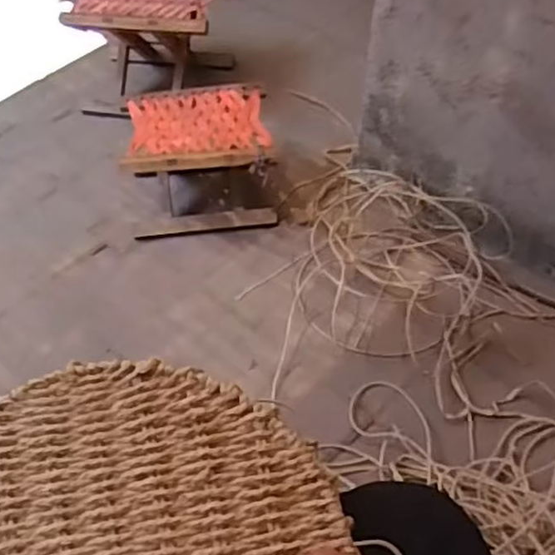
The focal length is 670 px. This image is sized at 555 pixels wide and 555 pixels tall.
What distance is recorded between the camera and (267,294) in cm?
124.0

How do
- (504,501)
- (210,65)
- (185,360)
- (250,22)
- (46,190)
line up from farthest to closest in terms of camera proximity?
(250,22) > (210,65) > (46,190) > (185,360) > (504,501)

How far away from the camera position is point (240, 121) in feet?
4.255

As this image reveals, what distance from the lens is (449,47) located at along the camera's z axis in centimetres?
116.6

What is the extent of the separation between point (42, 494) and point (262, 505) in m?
0.139

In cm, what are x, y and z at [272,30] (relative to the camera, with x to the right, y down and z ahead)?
(-2.1, -67.3, 191.7)

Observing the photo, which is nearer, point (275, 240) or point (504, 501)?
point (504, 501)

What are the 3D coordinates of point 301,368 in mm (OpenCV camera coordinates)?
(39, 155, 1135)

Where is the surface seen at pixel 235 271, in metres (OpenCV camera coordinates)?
(-0.083, -0.010, 1.285)

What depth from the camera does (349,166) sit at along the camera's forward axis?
1475 millimetres

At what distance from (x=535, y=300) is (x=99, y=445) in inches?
40.34

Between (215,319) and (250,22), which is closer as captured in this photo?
(215,319)

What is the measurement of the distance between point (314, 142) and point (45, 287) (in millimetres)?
683

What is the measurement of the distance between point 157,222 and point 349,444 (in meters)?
0.587

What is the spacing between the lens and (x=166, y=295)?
1.245m

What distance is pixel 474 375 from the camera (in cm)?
113.5

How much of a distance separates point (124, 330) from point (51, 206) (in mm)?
395

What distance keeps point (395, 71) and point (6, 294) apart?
81.9 cm

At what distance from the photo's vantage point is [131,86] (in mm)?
1707

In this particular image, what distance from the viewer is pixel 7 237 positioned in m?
1.328

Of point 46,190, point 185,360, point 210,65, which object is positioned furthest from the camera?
point 210,65

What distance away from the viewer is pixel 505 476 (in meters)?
0.994

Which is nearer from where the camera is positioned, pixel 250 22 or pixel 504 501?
pixel 504 501
